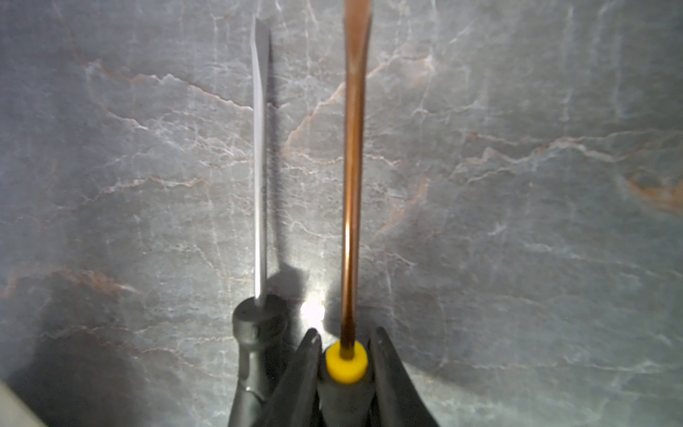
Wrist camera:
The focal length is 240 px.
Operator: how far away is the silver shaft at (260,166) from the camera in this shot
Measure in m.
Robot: 0.095
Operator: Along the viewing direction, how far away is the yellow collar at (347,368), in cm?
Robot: 7.6
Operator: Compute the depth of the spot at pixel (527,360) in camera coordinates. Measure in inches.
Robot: 3.4
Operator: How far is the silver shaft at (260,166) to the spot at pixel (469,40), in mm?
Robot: 84
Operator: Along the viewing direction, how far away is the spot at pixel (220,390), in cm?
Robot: 12.1
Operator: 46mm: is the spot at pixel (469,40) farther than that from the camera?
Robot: yes
